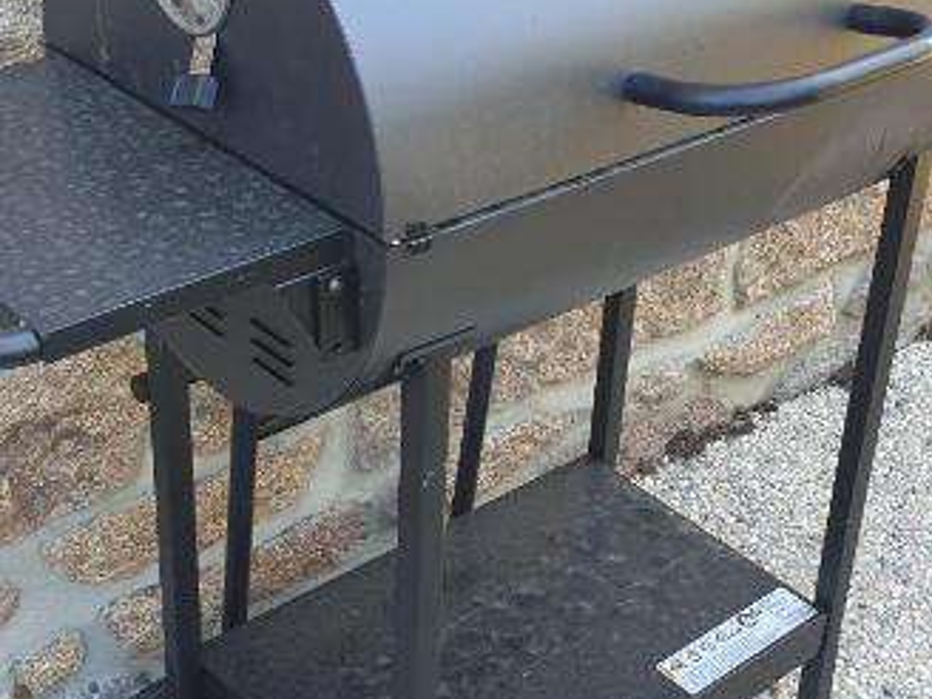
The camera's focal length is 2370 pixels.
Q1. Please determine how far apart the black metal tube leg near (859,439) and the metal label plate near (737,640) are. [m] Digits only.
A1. 0.18

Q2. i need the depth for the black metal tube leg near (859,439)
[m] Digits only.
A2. 1.73

